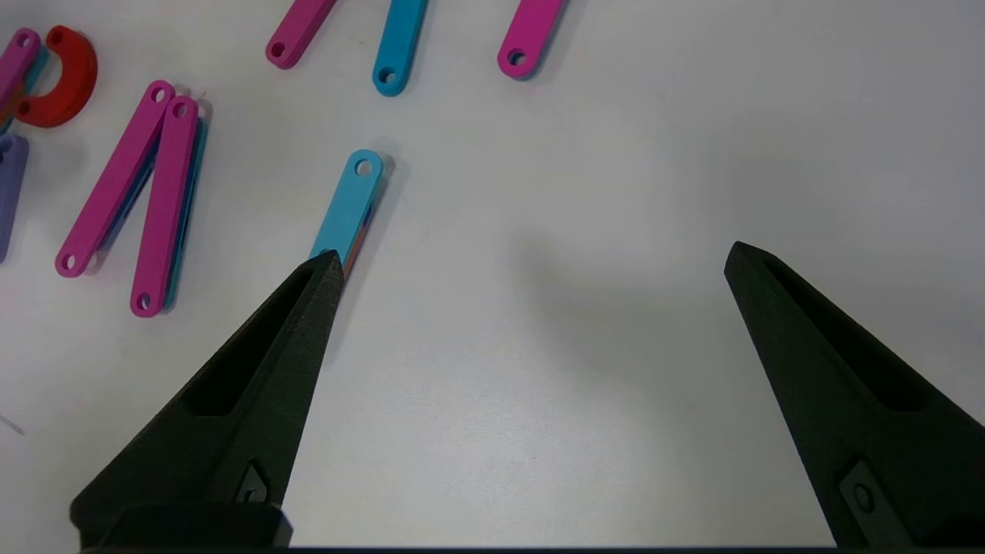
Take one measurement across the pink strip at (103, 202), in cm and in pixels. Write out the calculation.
Real size ≈ 12.8 cm
Opposite edges: (64, 276), (168, 84)
Size in the image = √((168 − 64)² + (276 − 84)²) = 218 px
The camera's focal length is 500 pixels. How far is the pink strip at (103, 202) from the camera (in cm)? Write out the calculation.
Distance = focal length × real size / size in the image = 500 × 12.8 / 218 = 29.4 cm
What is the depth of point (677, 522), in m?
0.217
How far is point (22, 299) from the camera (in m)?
0.311
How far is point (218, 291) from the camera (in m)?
0.282
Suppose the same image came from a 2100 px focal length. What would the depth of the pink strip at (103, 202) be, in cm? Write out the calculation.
Distance = focal length × real size / size in the image = 2100 × 12.8 / 218 = 123.3 cm
